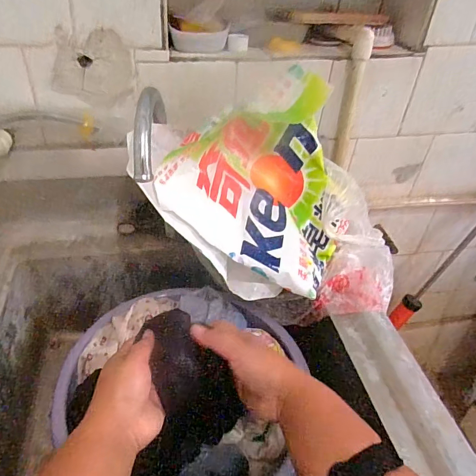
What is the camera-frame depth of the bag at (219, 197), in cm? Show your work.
Opposite edges: (296, 65), (296, 294)
True size across the view ≈ 31.0 cm
Apparent size = 294 − 65 = 229 px
Focal length ≈ 390 px
Distance from the camera = focal length × true size / apparent size = 390 × 31.0 / 229 = 52.8 cm
